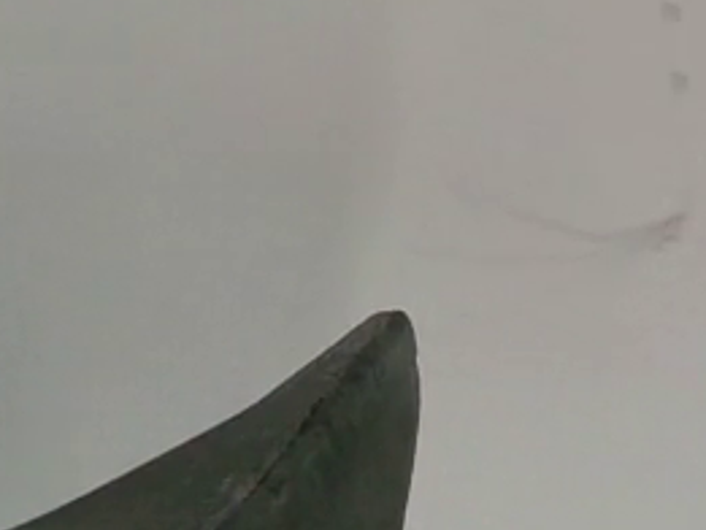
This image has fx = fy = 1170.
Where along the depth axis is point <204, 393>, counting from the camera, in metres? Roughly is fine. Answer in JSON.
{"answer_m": 0.32}
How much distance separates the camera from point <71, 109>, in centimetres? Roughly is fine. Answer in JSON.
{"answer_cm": 32}
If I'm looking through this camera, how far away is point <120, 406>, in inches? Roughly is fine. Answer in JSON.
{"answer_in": 13}
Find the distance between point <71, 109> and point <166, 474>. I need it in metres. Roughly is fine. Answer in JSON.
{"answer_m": 0.23}
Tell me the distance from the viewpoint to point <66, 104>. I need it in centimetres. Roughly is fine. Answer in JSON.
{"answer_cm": 32}
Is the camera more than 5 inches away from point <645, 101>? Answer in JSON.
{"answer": true}
